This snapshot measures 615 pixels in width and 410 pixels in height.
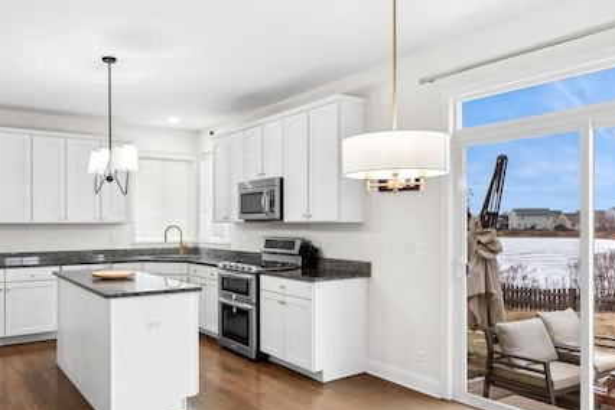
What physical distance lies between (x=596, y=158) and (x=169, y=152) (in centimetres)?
531

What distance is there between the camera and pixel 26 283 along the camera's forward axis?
5.41 meters

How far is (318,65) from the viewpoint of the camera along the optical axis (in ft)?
14.8

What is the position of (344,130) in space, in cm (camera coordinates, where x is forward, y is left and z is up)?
(455, -31, 64)

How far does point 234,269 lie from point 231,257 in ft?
4.41

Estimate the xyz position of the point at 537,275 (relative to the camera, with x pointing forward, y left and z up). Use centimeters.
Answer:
(351, -149, -46)

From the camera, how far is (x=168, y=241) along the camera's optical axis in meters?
7.09

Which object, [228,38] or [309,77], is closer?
[228,38]

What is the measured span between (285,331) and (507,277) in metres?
1.90

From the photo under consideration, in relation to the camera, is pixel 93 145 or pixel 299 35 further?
pixel 93 145

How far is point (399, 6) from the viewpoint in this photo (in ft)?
11.0

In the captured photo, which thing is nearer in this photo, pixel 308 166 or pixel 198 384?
pixel 198 384

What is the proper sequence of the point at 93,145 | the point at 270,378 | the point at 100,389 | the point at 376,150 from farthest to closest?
the point at 93,145 > the point at 270,378 > the point at 100,389 > the point at 376,150

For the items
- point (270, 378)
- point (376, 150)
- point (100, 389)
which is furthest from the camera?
point (270, 378)

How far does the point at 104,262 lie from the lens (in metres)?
6.14

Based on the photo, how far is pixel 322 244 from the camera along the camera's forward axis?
5.17 m

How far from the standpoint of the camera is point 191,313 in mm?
3635

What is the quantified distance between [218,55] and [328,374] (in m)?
2.77

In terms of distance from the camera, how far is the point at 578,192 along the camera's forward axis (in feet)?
10.9

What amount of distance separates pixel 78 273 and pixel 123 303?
1.45 meters

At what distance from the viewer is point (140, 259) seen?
6.17 m

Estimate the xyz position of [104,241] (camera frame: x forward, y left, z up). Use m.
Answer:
(6.48, 2.61, -0.47)

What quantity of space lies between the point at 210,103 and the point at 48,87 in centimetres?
167
